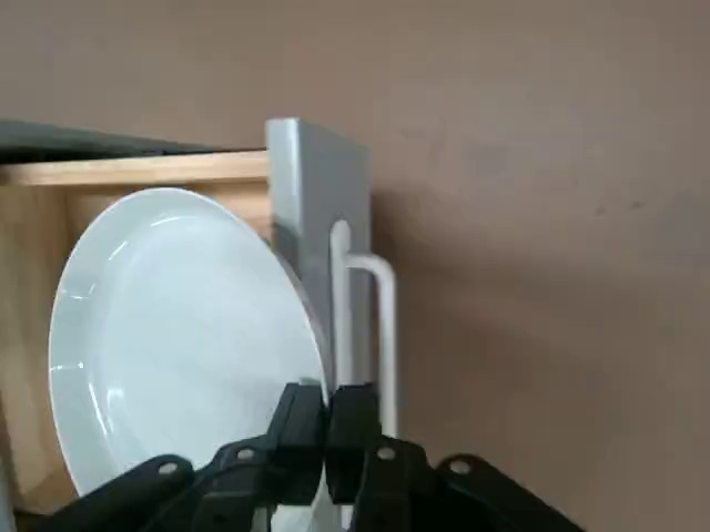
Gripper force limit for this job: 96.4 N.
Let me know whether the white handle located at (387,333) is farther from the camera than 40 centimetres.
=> No
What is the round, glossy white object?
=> A plate
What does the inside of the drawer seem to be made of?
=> Light-coloured wood
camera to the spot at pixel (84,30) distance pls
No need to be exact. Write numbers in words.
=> Fifty-seven centimetres
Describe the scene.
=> A black gripper is at the bottom of the view, over the edge of a white plate. The plate is in an open wooden drawer with a grey front and a white handle. A plain brown surface fills the right side.
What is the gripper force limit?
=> 96.4 N
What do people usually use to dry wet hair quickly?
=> A hair dryer
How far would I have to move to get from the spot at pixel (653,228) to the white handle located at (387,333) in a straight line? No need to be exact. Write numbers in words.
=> Thirty-four centimetres
